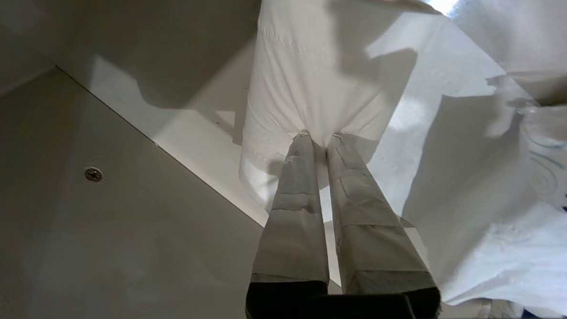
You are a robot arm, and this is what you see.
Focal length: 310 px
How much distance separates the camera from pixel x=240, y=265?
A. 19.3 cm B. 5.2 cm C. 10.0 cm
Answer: A
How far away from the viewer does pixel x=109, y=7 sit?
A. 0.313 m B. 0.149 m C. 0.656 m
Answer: B
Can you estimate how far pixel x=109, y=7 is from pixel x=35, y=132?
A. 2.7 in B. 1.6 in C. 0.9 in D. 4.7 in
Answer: A
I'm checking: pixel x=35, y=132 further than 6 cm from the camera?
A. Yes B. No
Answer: A
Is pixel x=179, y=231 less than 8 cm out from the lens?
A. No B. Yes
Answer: A
